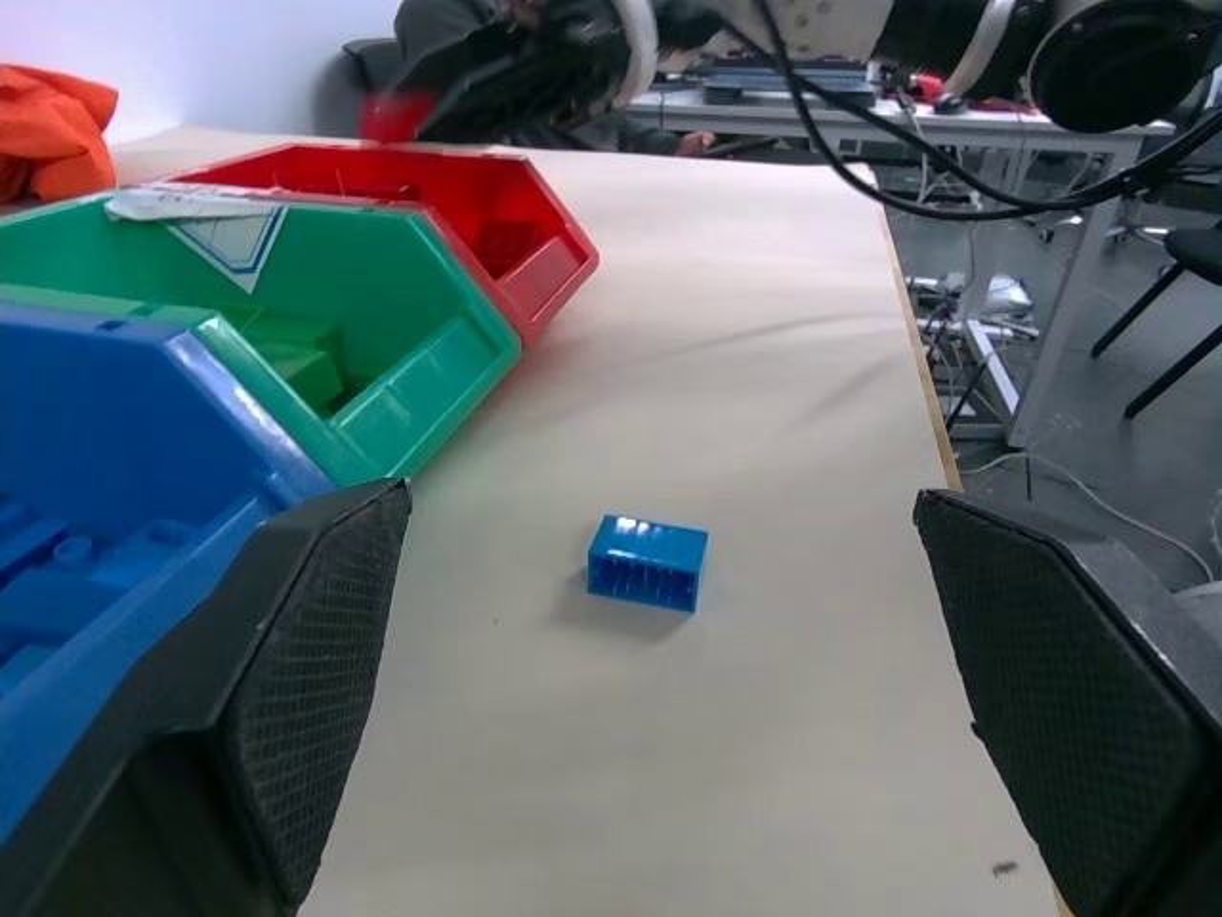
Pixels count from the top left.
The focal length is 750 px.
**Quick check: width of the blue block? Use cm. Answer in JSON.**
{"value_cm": 3.2}

